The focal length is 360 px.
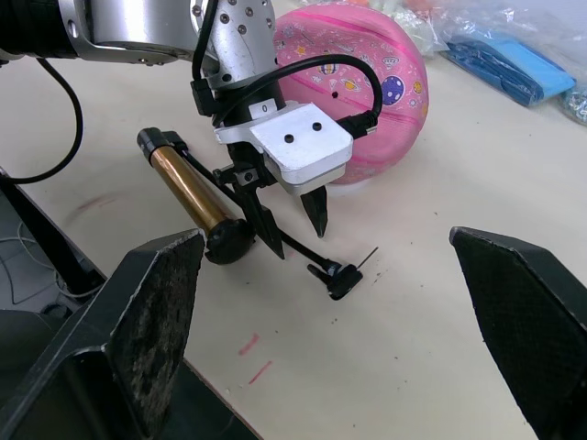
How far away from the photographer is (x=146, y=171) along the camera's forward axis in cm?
37.5

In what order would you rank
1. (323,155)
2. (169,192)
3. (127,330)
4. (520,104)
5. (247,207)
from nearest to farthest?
(127,330) < (323,155) < (247,207) < (169,192) < (520,104)

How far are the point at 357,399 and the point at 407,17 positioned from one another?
59.6cm

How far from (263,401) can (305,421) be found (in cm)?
3.1

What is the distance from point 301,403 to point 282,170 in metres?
0.158

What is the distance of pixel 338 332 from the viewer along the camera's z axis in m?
0.280

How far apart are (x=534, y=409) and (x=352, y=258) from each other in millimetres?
257

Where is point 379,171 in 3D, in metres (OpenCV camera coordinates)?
(0.078, -0.042, 0.334)

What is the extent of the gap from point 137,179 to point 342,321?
9.73 inches

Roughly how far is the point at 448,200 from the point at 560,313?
0.351 meters

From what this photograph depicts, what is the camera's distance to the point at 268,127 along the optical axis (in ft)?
0.740

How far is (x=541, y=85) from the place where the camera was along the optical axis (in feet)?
1.735

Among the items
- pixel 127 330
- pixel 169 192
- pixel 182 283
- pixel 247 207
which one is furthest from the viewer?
pixel 169 192

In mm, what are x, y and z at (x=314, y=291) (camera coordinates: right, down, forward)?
(16, 63, 301)

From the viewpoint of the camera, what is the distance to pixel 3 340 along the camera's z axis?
1.148 feet

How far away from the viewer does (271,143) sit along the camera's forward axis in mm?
218

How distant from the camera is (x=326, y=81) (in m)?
0.342

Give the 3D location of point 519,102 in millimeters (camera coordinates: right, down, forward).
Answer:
(349, -178, 555)

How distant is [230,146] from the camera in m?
0.261

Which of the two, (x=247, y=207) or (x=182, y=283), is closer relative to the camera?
(x=182, y=283)

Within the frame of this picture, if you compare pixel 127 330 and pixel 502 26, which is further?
pixel 502 26

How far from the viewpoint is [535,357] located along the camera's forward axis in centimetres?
6.9

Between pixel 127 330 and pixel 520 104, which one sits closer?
pixel 127 330
